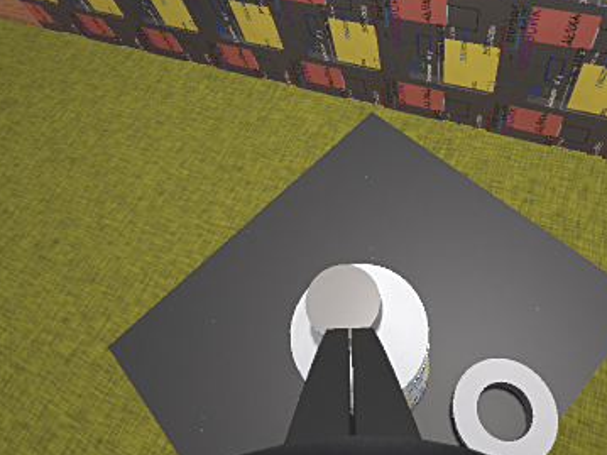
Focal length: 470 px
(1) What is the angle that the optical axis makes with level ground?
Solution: Approx. 61 deg.
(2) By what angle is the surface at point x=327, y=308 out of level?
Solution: Approx. 0 deg.
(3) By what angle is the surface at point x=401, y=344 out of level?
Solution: Approx. 57 deg.
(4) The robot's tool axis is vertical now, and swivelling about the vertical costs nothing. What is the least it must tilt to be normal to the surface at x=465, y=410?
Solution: Approx. 0 deg.
